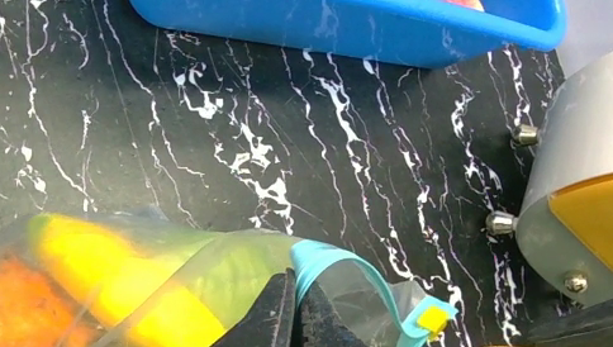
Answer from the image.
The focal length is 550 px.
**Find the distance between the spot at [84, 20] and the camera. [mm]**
Roughly 390 mm.

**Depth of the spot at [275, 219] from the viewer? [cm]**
The camera is 43.1 cm from the spot at [275, 219].

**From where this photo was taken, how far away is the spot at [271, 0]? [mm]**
Depth: 383 mm.

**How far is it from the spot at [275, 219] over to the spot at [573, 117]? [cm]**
30.1 cm or so.

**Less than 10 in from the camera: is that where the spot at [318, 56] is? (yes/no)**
no

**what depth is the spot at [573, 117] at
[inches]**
Somewhere near 20.4 in.

